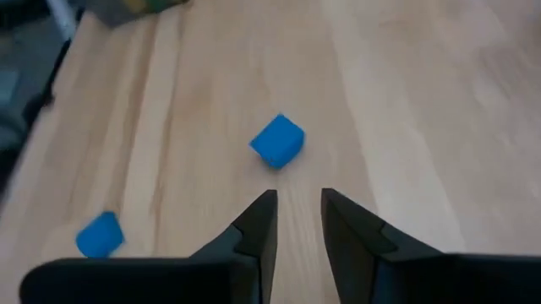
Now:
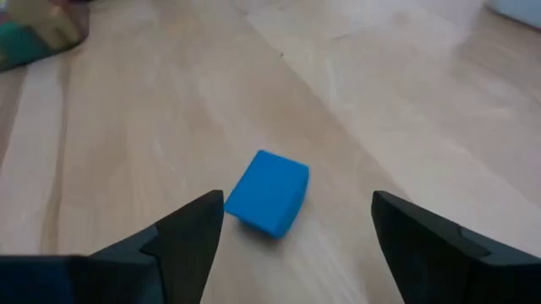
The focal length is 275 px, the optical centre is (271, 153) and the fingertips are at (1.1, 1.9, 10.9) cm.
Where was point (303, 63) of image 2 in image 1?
[344, 42]
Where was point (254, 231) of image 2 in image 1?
[266, 163]
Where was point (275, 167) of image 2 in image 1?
[284, 126]
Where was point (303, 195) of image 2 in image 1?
[299, 147]
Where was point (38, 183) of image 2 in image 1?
[161, 108]
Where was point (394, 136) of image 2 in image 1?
[377, 114]
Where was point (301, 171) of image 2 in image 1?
[299, 133]
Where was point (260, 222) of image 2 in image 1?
[270, 158]
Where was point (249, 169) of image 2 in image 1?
[269, 126]
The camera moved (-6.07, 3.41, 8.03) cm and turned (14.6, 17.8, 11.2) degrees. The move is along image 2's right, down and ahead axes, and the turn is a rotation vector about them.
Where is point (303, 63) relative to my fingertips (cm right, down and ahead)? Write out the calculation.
In image 1: (344, 42)
Lens distortion: small
Without the rotation = (344, 42) rotated by (-14.6, -17.8, -11.2) degrees = (241, 116)
Disparity in x = 241 - 303 = -62 px
Pixels from centre = 241 - 271 = -30 px
Depth = (focal length × move right - pixels from centre × move ahead) / disparity = (275 × (-6.07) - (-30) × 8.03) / (-62) = (-1669.25 - (-240.9)) / (-62) = -1428.35 / (-62) = 23.0 cm
Right of the camera = (x - centre x) × depth / focal length = (303 - 271) × 23.0 / 275 = 2.7 cm
Down from the camera = (y - centre y) × depth / focal length = (63 - 153) × 23.0 / 275 = -7.5 cm
From the fingertips = (right, down, depth) - fingertips = (2.7, -7.5, 23.0) - (1.1, 1.9, 10.9) = (1.6, -9.4, 12.1) cm
Between the fingers? no
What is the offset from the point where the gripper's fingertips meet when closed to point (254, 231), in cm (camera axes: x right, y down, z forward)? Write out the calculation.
In image 1: (266, 163)
Lens distortion: small
Without the rotation = (266, 163) rotated by (-14.6, -17.8, -11.2) degrees = (185, 248)
Disparity in x = 185 - 254 = -69 px
Pixels from centre = 185 - 271 = -86 px
Depth = (focal length × move right - pixels from centre × move ahead) / disparity = (275 × (-6.07) - (-86) × 8.03) / (-69) = (-1669.25 - (-690.58)) / (-69) = -978.67 / (-69) = 14.2 cm
Right of the camera = (x - centre x) × depth / focal length = (254 - 271) × 14.2 / 275 = -0.9 cm
Down from the camera = (y - centre y) × depth / focal length = (231 - 153) × 14.2 / 275 = 4.0 cm
From the fingertips = (right, down, depth) - fingertips = (-0.9, 4.0, 14.2) - (1.1, 1.9, 10.9) = (-2.0, 2.1, 3.3) cm
Between the fingers? no
